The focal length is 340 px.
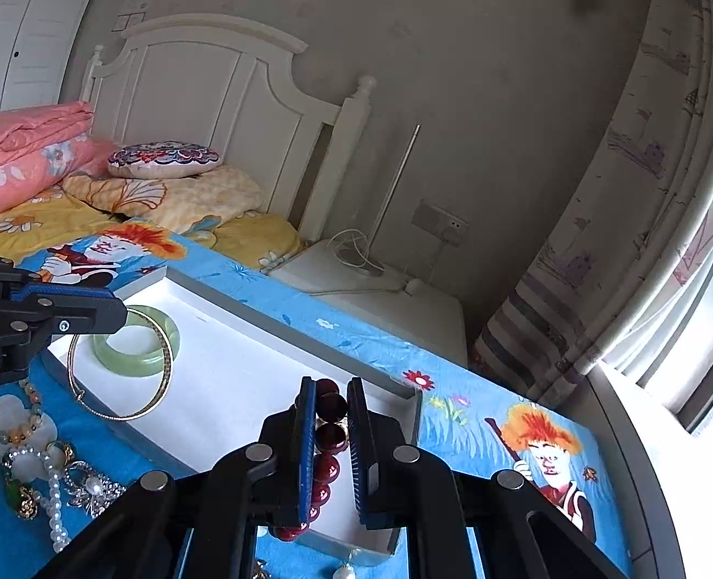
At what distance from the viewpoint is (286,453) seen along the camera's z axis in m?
0.072

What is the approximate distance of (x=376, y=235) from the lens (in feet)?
3.581

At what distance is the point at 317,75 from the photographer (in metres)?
0.951

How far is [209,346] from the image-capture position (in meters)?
0.283

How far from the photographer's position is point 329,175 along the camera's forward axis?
1019 mm

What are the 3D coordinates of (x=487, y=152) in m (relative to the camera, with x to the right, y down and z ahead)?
(0.409, -0.425, 0.926)

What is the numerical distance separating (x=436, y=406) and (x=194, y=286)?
0.282 metres

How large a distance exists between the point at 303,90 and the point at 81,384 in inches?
43.34

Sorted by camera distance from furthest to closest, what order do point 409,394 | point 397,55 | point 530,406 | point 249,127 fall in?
point 249,127 > point 397,55 > point 530,406 > point 409,394

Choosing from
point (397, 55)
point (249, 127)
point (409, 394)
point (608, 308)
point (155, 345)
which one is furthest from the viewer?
point (249, 127)

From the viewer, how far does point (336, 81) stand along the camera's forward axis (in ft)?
3.104

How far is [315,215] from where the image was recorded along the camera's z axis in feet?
3.533

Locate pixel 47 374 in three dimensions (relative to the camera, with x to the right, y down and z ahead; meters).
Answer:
(-0.239, 0.063, 0.172)

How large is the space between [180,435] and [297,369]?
0.429ft

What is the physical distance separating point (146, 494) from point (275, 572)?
0.507 ft

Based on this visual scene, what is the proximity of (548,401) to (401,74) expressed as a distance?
0.975 metres

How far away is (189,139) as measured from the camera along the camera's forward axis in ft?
3.560

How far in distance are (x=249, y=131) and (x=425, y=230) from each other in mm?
683

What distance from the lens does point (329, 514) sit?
0.190 m

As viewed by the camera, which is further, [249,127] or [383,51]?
[249,127]

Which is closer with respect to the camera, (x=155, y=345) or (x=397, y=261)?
(x=155, y=345)

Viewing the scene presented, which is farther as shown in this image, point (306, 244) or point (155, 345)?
point (306, 244)

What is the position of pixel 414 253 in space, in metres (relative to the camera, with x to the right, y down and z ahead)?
(0.191, -0.120, 1.086)
